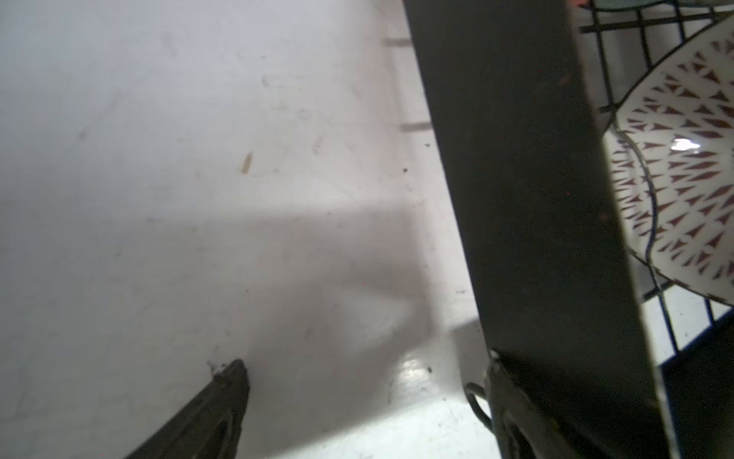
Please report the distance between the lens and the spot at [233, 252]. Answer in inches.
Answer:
3.9 inches.
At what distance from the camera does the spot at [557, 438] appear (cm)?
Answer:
6.2 centimeters.
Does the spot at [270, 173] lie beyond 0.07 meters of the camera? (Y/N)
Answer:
Y.
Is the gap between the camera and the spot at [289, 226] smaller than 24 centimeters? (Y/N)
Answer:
Y.
